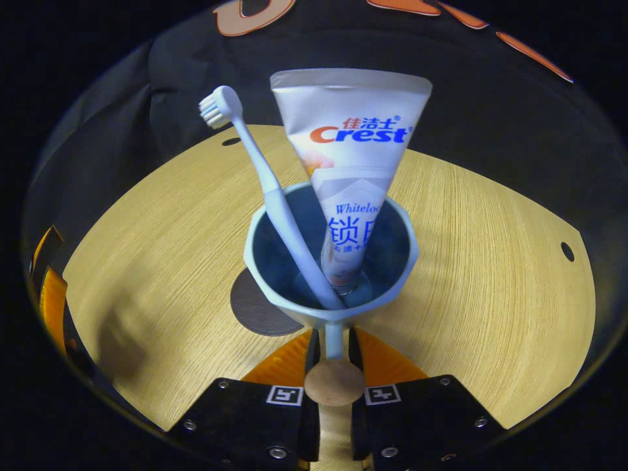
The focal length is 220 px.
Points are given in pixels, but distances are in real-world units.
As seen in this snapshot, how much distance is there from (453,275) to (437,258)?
3.2 cm

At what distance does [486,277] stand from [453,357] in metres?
0.126

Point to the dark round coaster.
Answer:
(254, 311)

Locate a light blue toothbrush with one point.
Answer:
(267, 189)

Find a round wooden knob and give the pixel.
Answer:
[335,383]

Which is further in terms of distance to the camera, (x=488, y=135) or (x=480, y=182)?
(x=480, y=182)

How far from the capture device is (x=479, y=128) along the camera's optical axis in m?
0.258

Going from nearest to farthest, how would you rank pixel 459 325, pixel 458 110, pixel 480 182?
pixel 459 325 < pixel 458 110 < pixel 480 182

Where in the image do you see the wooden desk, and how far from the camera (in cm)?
(487,274), 19.9 cm

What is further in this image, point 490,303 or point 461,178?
point 461,178

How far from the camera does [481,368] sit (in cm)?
12.1

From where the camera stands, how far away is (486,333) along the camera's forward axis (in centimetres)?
14.8

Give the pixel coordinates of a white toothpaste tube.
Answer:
(356, 169)

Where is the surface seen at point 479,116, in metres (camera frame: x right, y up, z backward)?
(0.299, 0.258, -0.235)

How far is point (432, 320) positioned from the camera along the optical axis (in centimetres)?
17.3

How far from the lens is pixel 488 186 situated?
0.324 meters

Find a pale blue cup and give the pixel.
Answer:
[282,273]

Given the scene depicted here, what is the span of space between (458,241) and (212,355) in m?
0.338

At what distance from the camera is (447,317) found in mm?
172

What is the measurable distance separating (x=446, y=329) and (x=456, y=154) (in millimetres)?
406

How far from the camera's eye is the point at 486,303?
174mm

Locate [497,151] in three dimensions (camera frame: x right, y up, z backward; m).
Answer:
(0.368, 0.203, -0.271)

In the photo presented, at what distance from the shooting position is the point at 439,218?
268 millimetres
